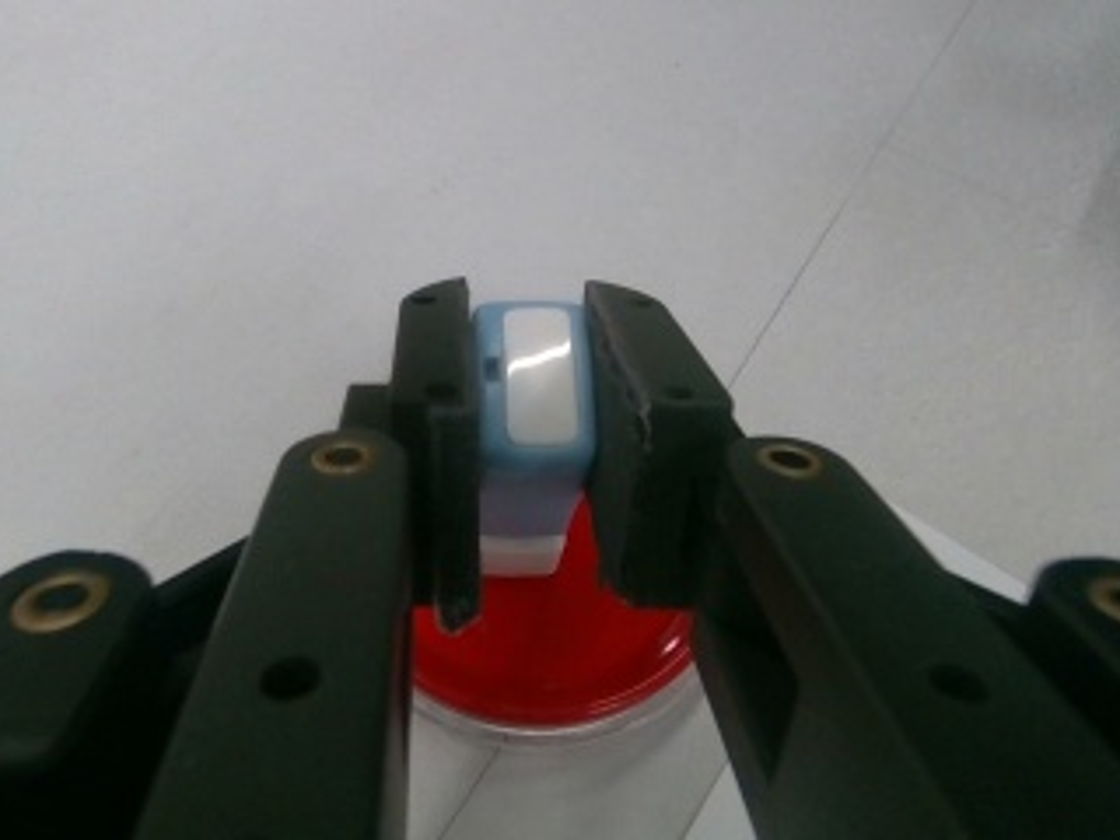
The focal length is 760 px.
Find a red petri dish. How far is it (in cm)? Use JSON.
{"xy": [561, 656], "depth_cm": 12.9}
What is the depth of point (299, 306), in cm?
17.6
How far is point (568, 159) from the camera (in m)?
0.199
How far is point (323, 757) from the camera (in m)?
0.047
